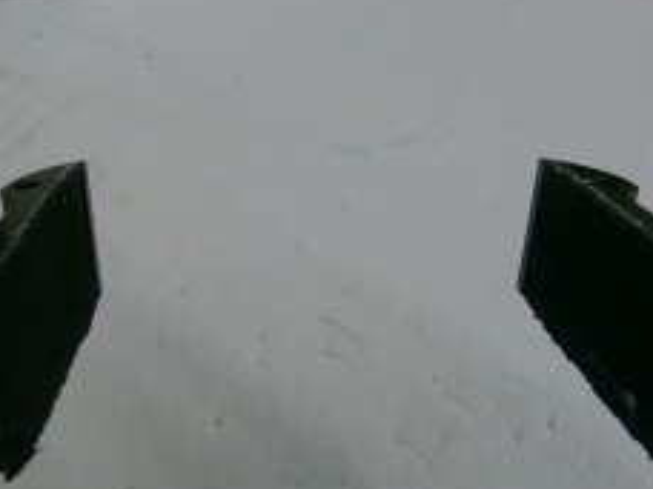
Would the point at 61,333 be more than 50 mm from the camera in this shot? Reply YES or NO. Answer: YES.
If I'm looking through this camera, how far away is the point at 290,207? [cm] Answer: 20.5 cm.
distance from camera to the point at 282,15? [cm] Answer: 27.4 cm.
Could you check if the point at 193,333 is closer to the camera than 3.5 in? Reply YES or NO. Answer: NO.
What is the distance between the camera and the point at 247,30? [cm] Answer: 26.4 cm.
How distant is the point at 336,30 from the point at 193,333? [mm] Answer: 159 mm.
